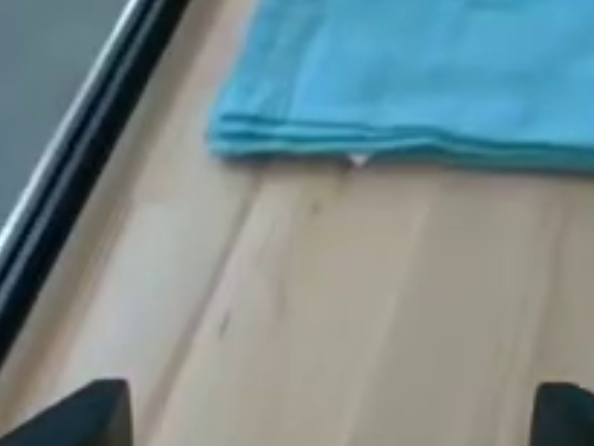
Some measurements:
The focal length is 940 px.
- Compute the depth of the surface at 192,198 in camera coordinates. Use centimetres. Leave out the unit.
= 48.4
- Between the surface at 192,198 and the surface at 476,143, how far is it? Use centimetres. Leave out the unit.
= 14.5
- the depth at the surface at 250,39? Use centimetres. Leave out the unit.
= 52.4
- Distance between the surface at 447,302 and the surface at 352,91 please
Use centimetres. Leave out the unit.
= 13.1
